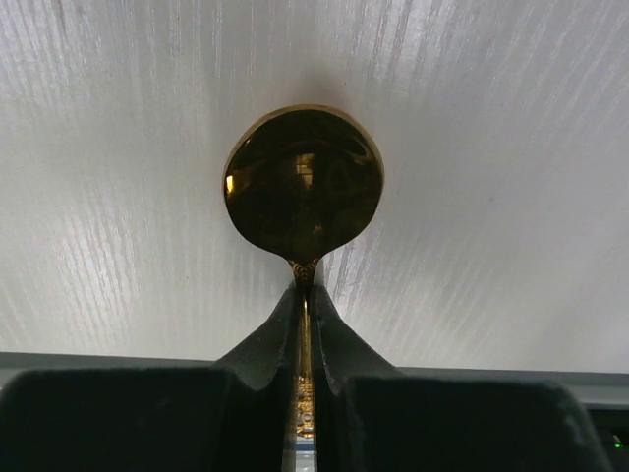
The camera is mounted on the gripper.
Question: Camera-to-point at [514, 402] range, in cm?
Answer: 3.2 centimetres

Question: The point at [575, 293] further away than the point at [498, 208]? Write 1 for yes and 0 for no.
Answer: 1

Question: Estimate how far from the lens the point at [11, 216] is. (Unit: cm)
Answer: 11.5 centimetres

